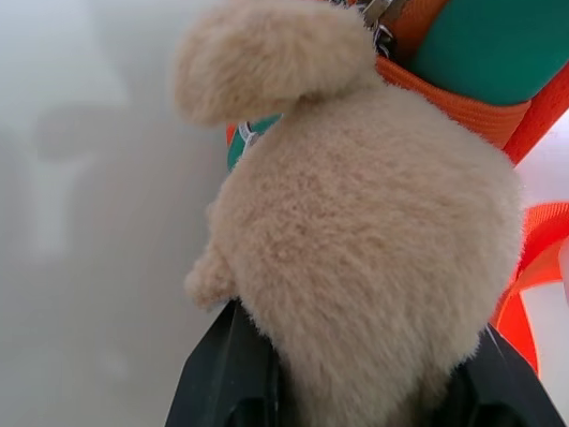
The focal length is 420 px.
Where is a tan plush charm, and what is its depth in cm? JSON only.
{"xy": [367, 252], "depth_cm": 6.1}
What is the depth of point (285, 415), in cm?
7.0
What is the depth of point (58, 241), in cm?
14.5
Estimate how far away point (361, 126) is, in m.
0.069
